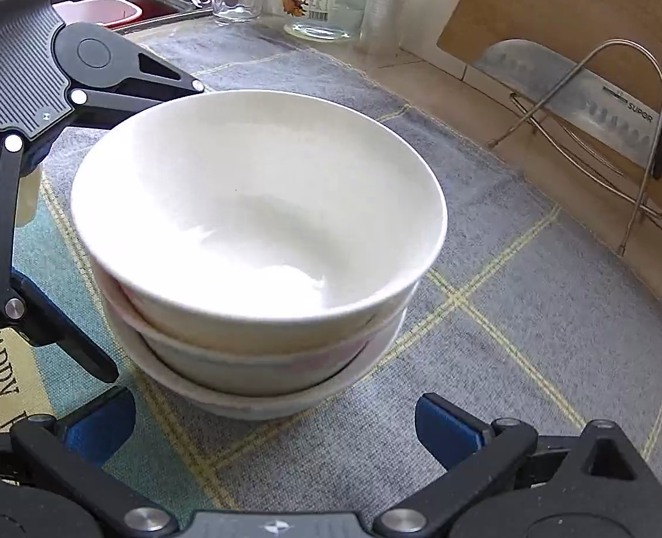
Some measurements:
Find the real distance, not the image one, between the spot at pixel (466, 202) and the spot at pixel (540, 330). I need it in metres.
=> approx. 0.104 m
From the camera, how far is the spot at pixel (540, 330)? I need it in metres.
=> approx. 0.224 m
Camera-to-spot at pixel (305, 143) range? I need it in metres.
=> approx. 0.165 m
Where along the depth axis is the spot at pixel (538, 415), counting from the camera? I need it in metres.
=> approx. 0.188 m
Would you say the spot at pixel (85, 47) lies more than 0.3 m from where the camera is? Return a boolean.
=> false
